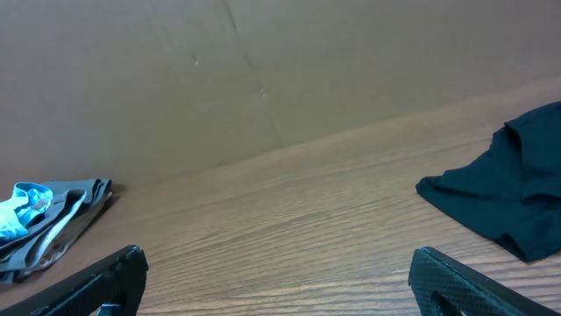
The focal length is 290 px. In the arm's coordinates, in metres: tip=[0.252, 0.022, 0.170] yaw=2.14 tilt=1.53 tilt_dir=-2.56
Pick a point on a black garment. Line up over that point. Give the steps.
Black garment: at (497, 194)
Spot straight below the gripper: below the picture
Error right in the picture ≈ 0.195 m
Error up in the picture ≈ 0.192 m
Picture right, in the arm's axes = (cos(yaw), sin(yaw)) = (cos(2.14), sin(2.14)) = (-0.539, 0.842)
Picture up, in the arm's axes = (-sin(yaw), cos(yaw)) = (-0.842, -0.539)
Move = error right * picture right + error up * picture up = 0.195 * (-0.539, 0.842) + 0.192 * (-0.842, -0.539) = (-0.267, 0.061) m
Goal = tip + move = (0.252, 0.022) + (-0.267, 0.061) = (-0.015, 0.083) m
Length of the move = sqrt((-0.267)^2 + 0.061^2) = 0.274 m
Lined up before moving (within 0.02 m)? 0.274 >= 0.02, so no
